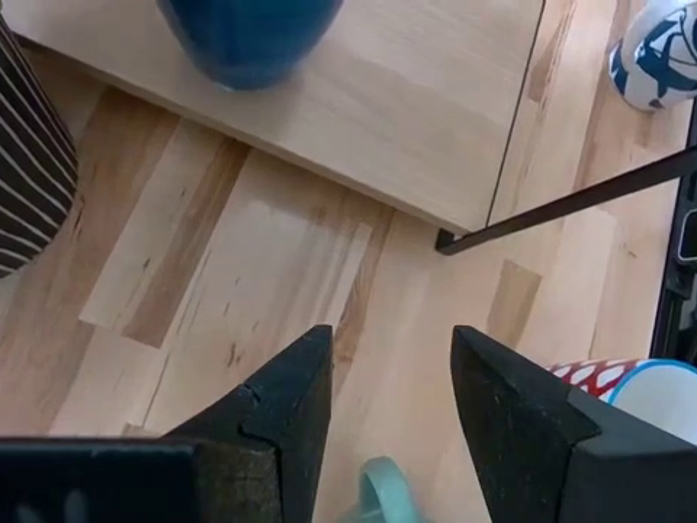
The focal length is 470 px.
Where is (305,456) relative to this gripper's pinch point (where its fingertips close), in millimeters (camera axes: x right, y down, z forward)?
(-19, 10, -36)

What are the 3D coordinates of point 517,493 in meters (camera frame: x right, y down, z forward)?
(0.027, 0.037, 0.074)

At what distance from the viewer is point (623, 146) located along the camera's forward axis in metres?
0.368

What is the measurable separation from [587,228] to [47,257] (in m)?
0.349

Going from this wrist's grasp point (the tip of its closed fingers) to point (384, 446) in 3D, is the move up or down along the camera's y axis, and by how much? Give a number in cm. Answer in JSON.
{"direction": "down", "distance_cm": 9.0}

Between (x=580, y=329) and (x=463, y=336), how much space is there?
269 mm

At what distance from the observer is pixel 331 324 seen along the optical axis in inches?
11.07

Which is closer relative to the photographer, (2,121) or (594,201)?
(2,121)

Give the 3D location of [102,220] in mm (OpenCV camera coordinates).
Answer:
(-134, -23, 258)

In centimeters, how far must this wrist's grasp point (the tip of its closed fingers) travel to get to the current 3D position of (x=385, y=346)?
18.2

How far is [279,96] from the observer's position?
0.249 metres

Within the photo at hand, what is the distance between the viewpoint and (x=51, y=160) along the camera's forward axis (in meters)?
0.215

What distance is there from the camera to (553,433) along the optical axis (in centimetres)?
6.3

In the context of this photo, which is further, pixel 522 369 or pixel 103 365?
pixel 103 365

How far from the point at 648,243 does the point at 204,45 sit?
1.123 feet

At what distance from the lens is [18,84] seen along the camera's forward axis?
0.570ft

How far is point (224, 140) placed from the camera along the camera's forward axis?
284 mm

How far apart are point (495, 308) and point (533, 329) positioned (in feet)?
0.104

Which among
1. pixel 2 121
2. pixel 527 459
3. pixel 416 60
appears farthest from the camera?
pixel 416 60

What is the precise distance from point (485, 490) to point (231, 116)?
0.690 ft

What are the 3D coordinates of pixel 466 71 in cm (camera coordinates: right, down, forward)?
(7.2, -11.5, 28.4)

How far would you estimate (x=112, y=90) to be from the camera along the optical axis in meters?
0.271

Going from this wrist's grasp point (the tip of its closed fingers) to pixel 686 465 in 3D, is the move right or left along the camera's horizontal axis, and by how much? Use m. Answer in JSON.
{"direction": "right", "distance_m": 0.019}

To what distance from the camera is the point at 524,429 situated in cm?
7.1

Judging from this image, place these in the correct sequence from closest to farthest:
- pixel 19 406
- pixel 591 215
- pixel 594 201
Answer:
1. pixel 594 201
2. pixel 19 406
3. pixel 591 215

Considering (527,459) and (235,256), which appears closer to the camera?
(527,459)

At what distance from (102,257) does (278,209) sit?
0.100 meters
